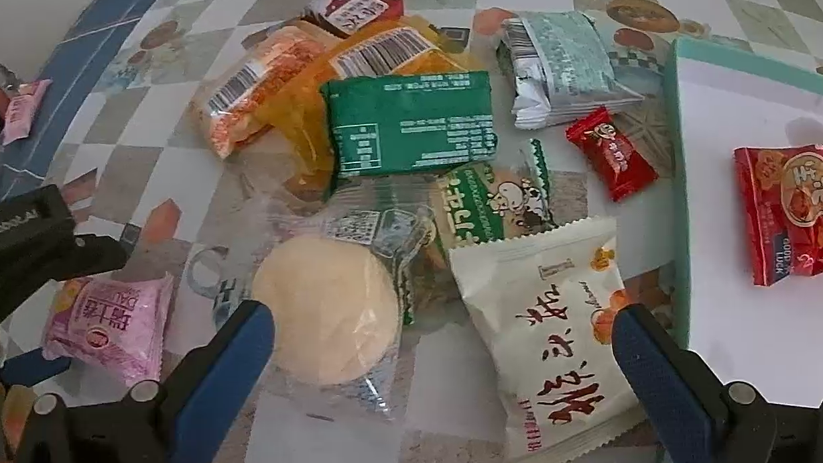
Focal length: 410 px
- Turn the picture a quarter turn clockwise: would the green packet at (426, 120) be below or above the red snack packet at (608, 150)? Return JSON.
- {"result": "above"}
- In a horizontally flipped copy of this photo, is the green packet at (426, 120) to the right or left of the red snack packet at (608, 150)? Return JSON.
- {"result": "right"}
